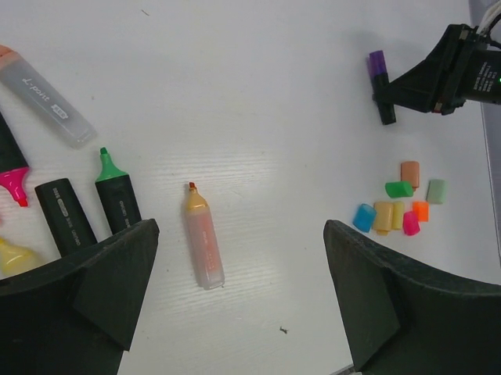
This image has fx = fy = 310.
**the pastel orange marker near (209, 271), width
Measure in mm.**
Around 23 millimetres

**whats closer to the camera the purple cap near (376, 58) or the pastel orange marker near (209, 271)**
The pastel orange marker

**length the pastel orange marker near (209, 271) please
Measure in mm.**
Around 103 millimetres

